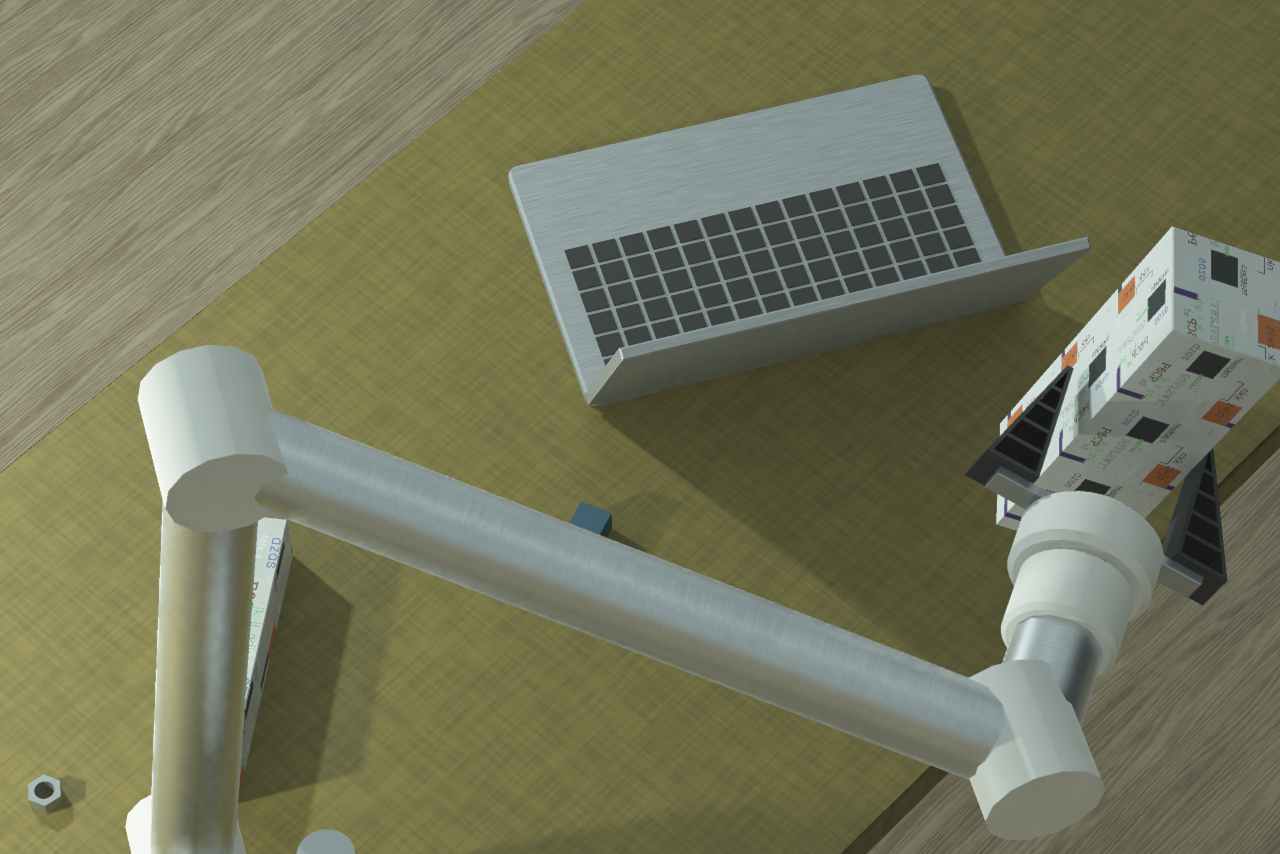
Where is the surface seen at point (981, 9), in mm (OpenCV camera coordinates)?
(240, -293, 2737)

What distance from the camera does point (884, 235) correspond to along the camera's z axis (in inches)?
102.54

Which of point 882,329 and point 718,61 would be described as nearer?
point 882,329

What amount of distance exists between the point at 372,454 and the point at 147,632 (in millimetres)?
570

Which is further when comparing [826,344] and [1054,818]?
[826,344]

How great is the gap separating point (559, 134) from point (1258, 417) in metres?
0.52

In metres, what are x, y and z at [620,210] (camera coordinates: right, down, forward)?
(-0.013, -0.146, 2.619)

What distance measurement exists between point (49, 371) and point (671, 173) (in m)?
0.93

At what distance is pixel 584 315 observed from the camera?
256.8cm

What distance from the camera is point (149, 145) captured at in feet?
11.61

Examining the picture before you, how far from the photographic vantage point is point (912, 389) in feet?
8.35

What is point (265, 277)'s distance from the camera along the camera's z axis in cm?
260.4

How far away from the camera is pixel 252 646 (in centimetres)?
238.5

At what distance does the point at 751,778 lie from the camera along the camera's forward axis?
7.791ft

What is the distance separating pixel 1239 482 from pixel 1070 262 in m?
0.20

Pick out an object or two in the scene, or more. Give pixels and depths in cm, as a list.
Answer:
- laptop (767, 239): 260.4 cm

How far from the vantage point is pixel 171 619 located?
2004 mm

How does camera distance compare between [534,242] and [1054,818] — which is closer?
[1054,818]
